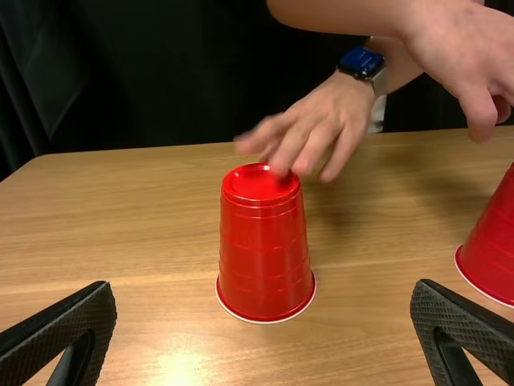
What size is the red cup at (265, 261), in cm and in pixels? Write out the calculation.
Real size ~ 13.4 cm
Edges: (265, 164), (265, 322)
Apparent size = 322 - 164 = 158 px
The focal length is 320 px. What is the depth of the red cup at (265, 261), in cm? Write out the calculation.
Depth = focal length * real size / apparent size = 320 * 13.4 / 158 = 27.1 cm
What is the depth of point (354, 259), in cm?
32.7
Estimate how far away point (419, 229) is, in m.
0.364
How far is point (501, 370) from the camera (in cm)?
5.5
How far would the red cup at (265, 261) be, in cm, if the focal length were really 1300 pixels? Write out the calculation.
Depth = focal length * real size / apparent size = 1300 * 13.4 / 158 = 110.3 cm
